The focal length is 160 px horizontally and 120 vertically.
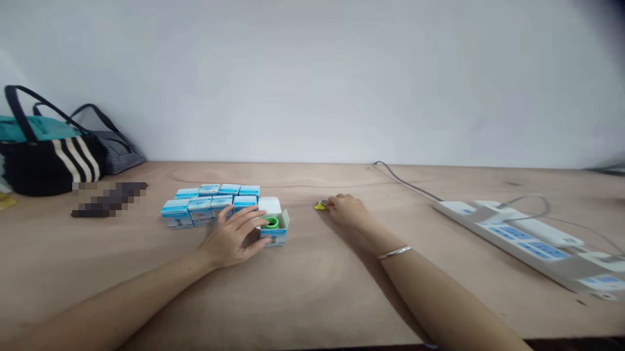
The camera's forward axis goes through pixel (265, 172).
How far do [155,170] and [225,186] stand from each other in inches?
14.25

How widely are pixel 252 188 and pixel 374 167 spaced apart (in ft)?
1.921

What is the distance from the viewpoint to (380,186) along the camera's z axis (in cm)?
52.5

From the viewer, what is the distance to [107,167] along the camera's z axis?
527 millimetres

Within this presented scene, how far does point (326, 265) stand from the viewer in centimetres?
26.4

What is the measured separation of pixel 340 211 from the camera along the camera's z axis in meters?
0.327

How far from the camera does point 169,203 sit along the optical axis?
1.062 feet

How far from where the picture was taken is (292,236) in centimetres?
31.6

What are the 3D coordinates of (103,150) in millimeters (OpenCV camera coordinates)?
(-507, -90, 490)

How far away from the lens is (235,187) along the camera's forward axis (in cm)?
38.0

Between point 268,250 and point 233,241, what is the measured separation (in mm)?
89

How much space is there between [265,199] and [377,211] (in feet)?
1.007

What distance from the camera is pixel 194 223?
0.341 m

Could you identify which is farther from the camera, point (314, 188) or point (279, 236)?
point (314, 188)

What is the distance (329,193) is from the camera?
0.479 metres

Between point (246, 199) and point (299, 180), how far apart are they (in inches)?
10.22

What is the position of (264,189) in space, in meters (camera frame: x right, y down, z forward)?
(-0.002, 0.073, 0.481)

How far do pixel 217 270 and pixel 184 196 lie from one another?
194 millimetres

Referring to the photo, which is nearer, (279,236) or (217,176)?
(279,236)

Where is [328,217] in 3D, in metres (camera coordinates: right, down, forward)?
(0.151, 0.142, 0.372)
